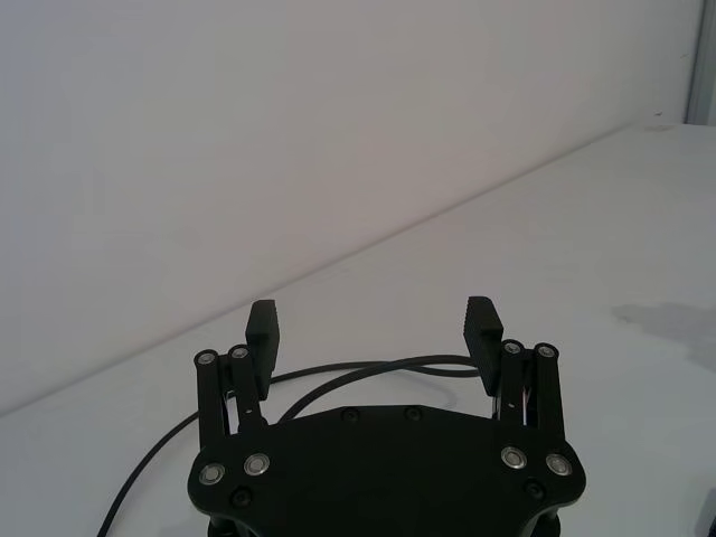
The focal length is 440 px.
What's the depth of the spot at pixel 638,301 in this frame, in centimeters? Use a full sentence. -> The distance between the lens and the spot at pixel 638,301 is 33.3 cm.
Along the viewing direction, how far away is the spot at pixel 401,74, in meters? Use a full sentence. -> The estimated depth of the spot at pixel 401,74 from the camera is 0.471 m.
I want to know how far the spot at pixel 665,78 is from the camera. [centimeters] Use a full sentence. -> Seen from the camera, the spot at pixel 665,78 lies at a depth of 72.4 cm.
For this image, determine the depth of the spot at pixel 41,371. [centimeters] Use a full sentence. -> The spot at pixel 41,371 lies at roughly 37.6 cm from the camera.
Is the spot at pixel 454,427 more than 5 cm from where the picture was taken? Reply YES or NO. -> YES
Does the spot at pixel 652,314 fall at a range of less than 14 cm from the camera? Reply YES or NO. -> NO
